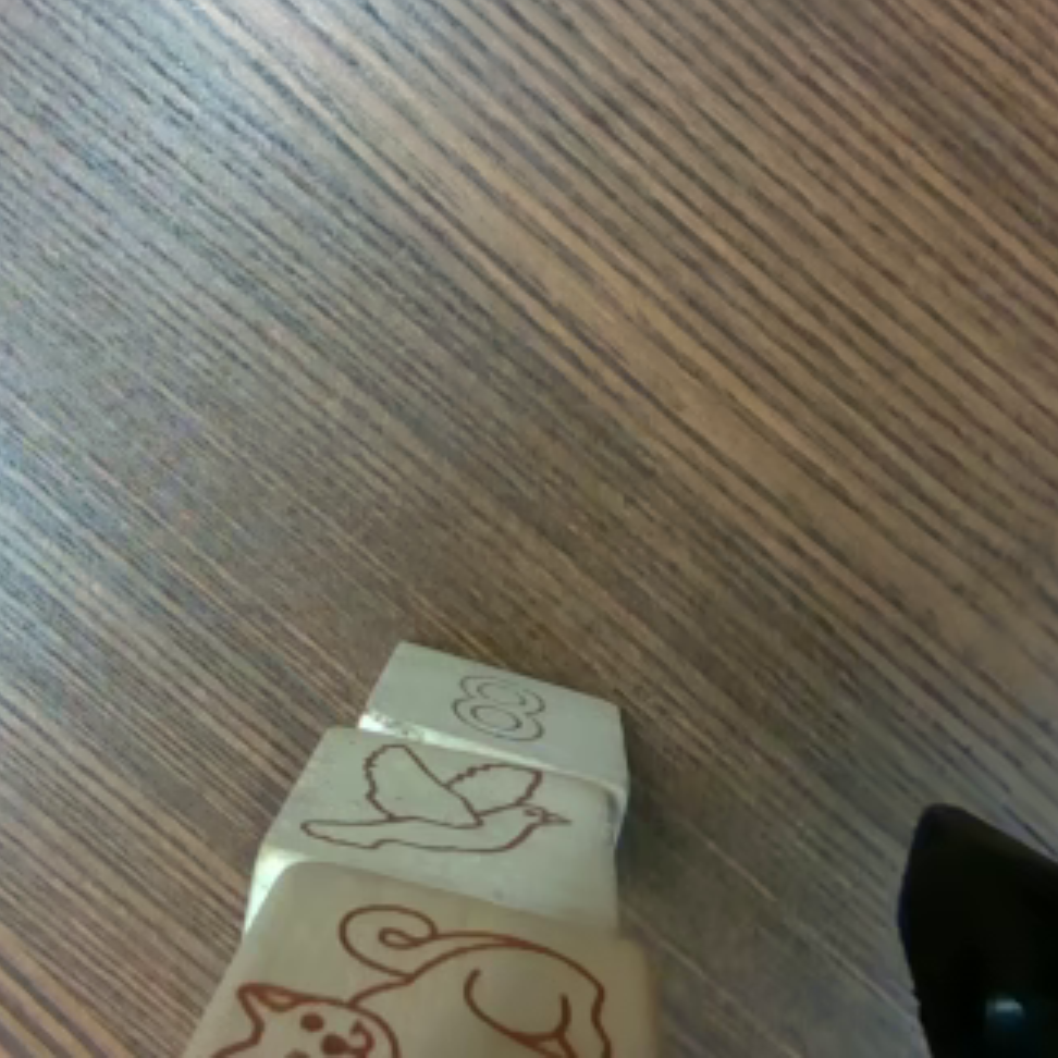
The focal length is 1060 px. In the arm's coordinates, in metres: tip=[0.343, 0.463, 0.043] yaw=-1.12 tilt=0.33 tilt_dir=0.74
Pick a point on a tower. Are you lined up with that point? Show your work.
Tower: pixel (448, 857)
Going straight down, the gripper lands at: (428, 856)
Gap right in the picture ~ 0.003 m
Gap up in the picture ~ 0.003 m
Picture right, in the arm's axes = (cos(yaw), sin(yaw)) = (cos(-1.12), sin(-1.12)) = (0.436, -0.900)
Picture up, in the arm's axes = (-sin(yaw), cos(yaw)) = (0.900, 0.436)
Move = gap right * picture right + gap up * picture up = 0.003 * (0.436, -0.900) + 0.003 * (0.900, 0.436) = (0.004, -0.001) m
Target = tip + move = (0.343, 0.463) + (0.004, -0.001) = (0.347, 0.462) m
Length of the move = sqrt(0.004**2 + (-0.001)**2) = 0.004 m
Lined up (within 0.02 m)? 0.004 < 0.02, so yes
